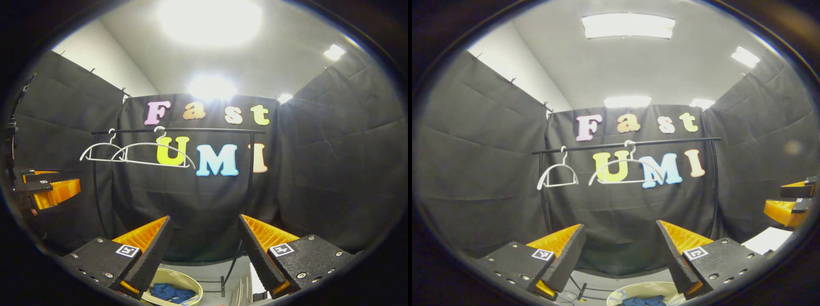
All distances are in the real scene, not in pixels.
(1) So how far is the spot at x=239, y=105 from the spot at x=149, y=71?
Solution: approximately 92.3 inches
(2) How far is the spot at x=166, y=171 from where the picture was taken?
Solution: approximately 42.9 inches
(3) How far apart are the spot at x=89, y=172 and the spot at x=176, y=102 in real space, point to point?
Solution: approximately 45.2 inches
(4) Which is further off, the spot at x=113, y=117 or the spot at x=134, y=212?
Solution: the spot at x=113, y=117
(5) How much extra distance from the camera does the spot at x=239, y=105 have compared with the spot at x=89, y=172?
Solution: approximately 19.3 inches
(6) what depth is the spot at x=176, y=102 at
Solution: approximately 52.8 inches
